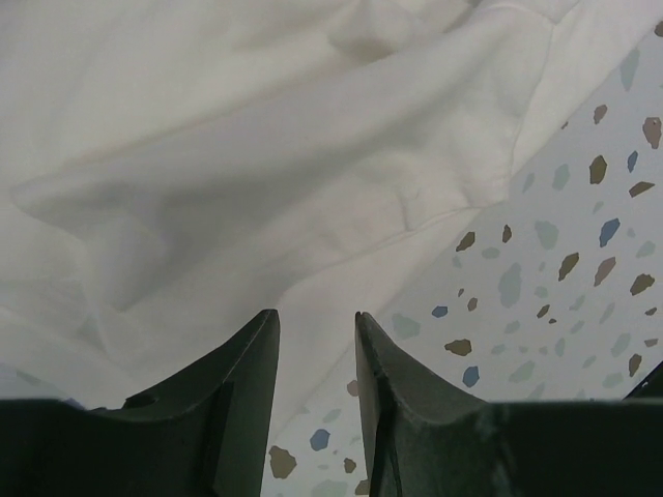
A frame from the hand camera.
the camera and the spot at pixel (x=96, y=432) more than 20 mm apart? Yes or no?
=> Yes.
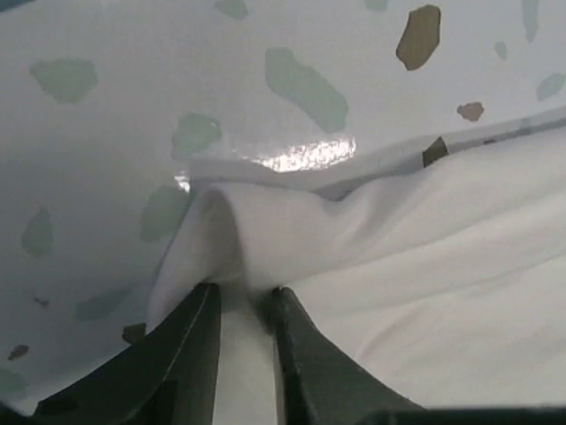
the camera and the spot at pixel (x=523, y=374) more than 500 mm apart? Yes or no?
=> No.
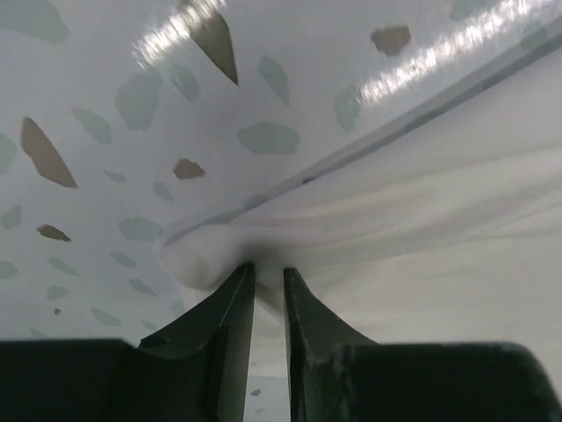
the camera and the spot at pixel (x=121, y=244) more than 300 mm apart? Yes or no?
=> No.
